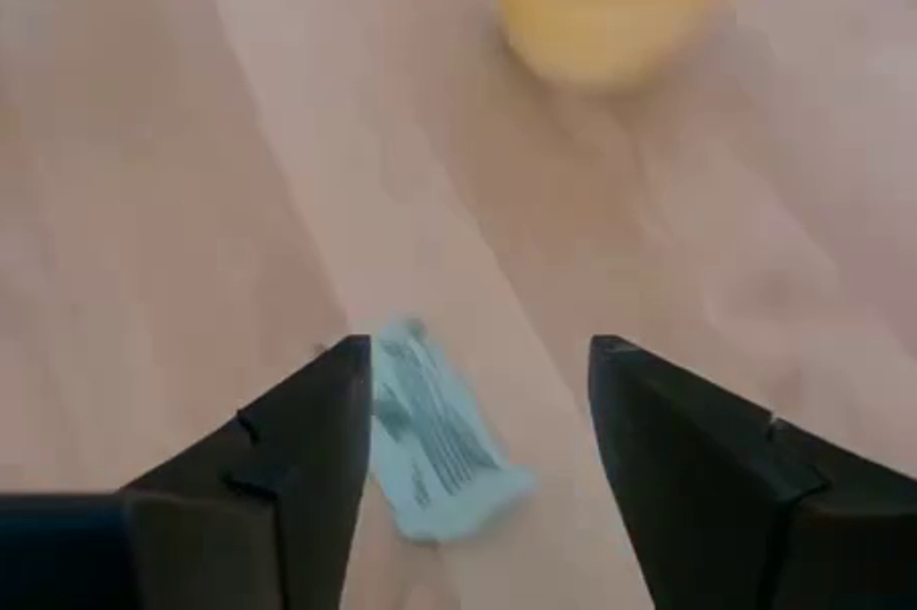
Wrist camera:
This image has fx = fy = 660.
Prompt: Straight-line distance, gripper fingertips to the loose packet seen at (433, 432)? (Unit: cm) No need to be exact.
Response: 5 centimeters in a straight line.

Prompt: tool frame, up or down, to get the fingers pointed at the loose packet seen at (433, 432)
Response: Move the gripper down.

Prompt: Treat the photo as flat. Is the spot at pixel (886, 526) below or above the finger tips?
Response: The spot at pixel (886, 526) appears below the finger tips in the photo.

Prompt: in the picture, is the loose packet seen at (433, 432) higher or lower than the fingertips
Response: In the picture, the loose packet seen at (433, 432) appears lower than the fingertips.

